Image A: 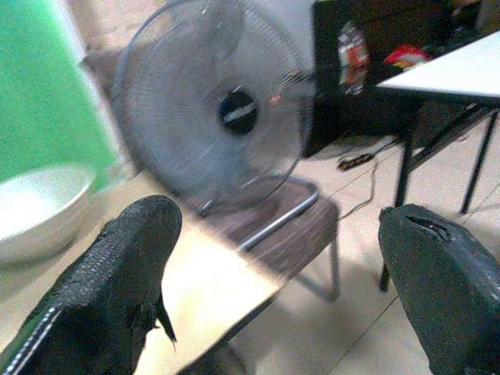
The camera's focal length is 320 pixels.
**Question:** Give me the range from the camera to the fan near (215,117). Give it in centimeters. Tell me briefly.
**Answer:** 61.1 centimetres from the camera.

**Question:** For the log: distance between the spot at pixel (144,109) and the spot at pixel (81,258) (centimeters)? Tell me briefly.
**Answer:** Looks like 54.1 centimetres.

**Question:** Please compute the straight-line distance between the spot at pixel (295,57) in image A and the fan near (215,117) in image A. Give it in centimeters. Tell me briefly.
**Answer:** Just about 23.8 centimetres.

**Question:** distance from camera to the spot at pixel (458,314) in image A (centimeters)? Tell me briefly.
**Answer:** 6.6 centimetres or so.

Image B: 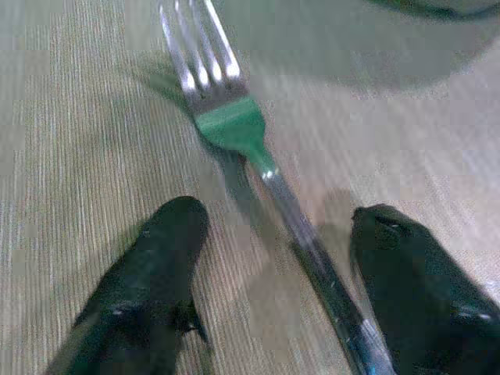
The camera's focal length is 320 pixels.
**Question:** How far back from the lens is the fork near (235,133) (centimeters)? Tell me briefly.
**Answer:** About 11.9 centimetres.

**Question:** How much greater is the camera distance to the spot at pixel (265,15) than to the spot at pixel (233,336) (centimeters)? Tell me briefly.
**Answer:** 6.5 centimetres behind.

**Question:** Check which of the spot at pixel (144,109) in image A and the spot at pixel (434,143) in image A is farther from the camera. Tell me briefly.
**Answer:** Looks like the spot at pixel (434,143) in image A.

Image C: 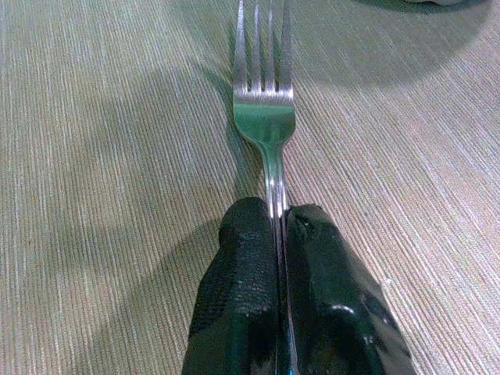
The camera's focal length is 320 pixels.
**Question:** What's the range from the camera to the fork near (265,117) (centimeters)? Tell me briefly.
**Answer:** Roughly 12.6 centimetres from the viewpoint.

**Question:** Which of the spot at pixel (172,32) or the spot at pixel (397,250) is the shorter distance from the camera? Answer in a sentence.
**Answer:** The spot at pixel (397,250) sits closer.

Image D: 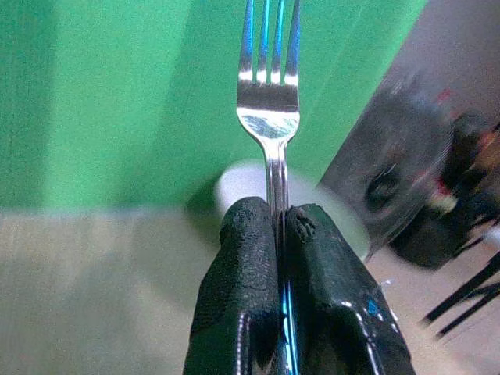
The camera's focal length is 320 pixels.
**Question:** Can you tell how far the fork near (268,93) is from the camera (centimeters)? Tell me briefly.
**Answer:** 12.1 centimetres, roughly.

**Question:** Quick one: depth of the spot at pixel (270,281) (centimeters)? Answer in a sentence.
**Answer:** The spot at pixel (270,281) sits about 6.4 centimetres away.

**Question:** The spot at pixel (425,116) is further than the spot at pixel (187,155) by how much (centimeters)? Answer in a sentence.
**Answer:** The spot at pixel (425,116) is 32.0 centimetres farther back.

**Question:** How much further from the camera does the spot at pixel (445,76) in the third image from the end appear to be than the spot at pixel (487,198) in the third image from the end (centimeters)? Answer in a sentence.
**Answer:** I'd say 2.8 centimetres.

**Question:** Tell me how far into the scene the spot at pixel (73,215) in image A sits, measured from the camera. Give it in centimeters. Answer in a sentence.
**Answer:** The camera is 33.6 centimetres from the spot at pixel (73,215) in image A.

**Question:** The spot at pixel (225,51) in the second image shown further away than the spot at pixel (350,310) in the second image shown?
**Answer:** Yes.

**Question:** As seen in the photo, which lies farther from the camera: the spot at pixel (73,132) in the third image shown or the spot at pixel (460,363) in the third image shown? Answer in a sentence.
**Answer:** That would be the spot at pixel (73,132) in the third image shown.

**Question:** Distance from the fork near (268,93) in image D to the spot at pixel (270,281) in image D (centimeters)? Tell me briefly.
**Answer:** About 8.0 centimetres apart.

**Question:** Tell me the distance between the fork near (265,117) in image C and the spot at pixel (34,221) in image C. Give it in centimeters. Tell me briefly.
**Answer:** Around 9.5 centimetres.

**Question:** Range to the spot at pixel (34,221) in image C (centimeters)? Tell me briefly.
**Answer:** About 11.5 centimetres from the camera.

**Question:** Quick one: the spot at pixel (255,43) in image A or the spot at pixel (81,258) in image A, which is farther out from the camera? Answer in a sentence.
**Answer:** My answer is the spot at pixel (255,43) in image A.

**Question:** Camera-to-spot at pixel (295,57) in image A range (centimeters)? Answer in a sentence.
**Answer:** It's 69.1 centimetres away.

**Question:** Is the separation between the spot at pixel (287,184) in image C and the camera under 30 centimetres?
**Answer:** Yes.

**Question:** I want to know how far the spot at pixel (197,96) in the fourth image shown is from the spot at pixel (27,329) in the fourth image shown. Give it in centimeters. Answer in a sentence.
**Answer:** They're about 20.8 centimetres apart.

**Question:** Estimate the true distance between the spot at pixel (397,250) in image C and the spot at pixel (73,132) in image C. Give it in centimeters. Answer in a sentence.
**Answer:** That's roughly 13.6 centimetres.

